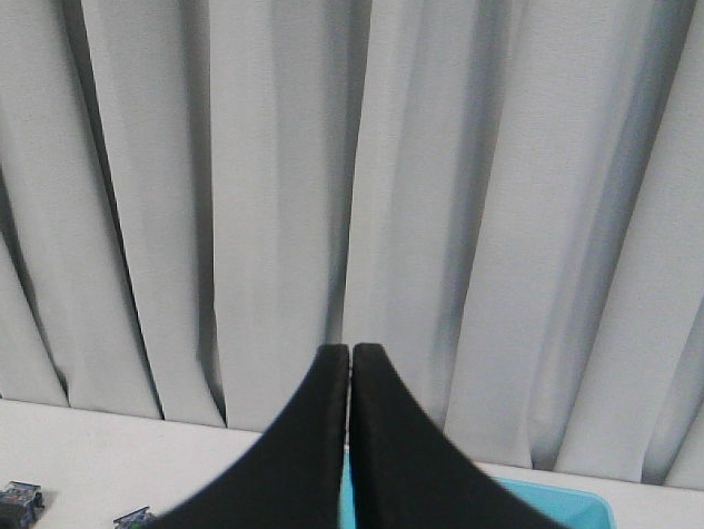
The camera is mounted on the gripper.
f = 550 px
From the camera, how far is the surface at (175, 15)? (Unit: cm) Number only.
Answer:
43.5
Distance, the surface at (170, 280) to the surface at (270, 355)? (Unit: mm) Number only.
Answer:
128
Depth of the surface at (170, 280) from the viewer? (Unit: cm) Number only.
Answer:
53.5
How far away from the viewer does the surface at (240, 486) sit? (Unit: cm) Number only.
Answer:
6.3
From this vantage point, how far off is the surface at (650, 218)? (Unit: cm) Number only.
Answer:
44.8
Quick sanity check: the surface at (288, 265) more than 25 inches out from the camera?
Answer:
No
